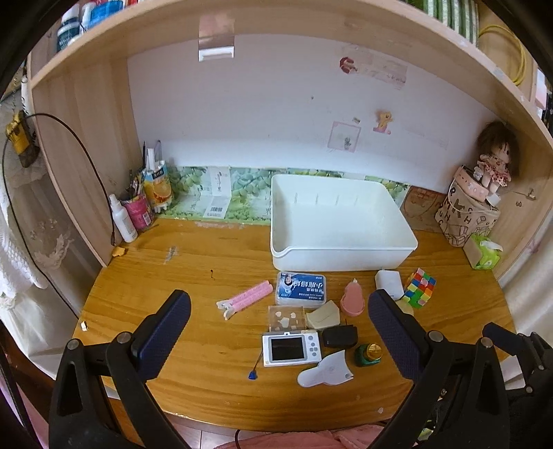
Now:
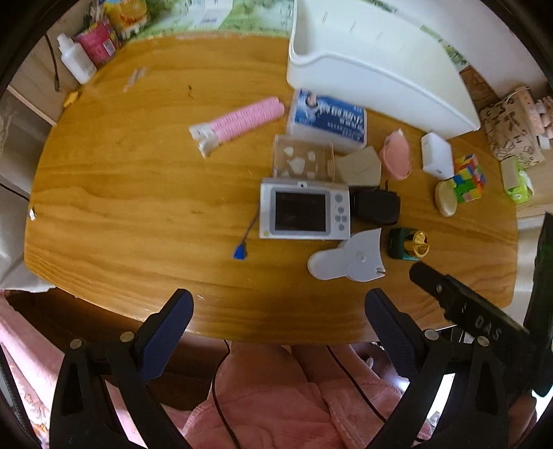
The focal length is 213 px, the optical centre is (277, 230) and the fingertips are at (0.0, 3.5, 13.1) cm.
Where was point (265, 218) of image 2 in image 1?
[266, 354]
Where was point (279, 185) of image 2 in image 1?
[273, 335]
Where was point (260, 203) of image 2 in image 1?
[262, 346]
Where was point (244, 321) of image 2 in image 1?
[257, 417]
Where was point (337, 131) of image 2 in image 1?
[305, 297]
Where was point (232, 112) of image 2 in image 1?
[241, 292]
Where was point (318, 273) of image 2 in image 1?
[304, 383]
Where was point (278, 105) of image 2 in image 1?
[268, 286]
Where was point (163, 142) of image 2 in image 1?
[198, 308]
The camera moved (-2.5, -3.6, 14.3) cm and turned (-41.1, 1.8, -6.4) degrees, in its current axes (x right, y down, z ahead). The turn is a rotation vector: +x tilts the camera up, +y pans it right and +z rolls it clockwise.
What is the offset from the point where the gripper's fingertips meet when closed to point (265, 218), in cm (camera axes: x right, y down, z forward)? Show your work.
In image 1: (266, 354)
Lens distortion: too large to triangulate
Depth ≈ 19.3 cm
Right of the camera = (x − centre x) × depth / focal length = (265 − 277) × 19.3 / 213 = -1.1 cm
Down from the camera = (y − centre y) × depth / focal length = (218 − 230) × 19.3 / 213 = -1.1 cm
Offset = (right, down, depth) − fingertips = (-1.1, -1.1, 19.3) − (0.0, 3.5, 13.1) = (-1.1, -4.6, 6.2) cm
Would the fingertips close on that exact spot? no
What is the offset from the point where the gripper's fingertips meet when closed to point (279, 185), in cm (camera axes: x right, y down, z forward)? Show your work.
In image 1: (273, 335)
Lens distortion: too large to triangulate
Depth ≈ 19.6 cm
Right of the camera = (x − centre x) × depth / focal length = (279 − 277) × 19.6 / 213 = 0.2 cm
Down from the camera = (y − centre y) × depth / focal length = (185 − 230) × 19.6 / 213 = -4.1 cm
Offset = (right, down, depth) − fingertips = (0.2, -4.1, 19.6) − (0.0, 3.5, 13.1) = (0.2, -7.6, 6.5) cm
Would the fingertips close on that exact spot? no
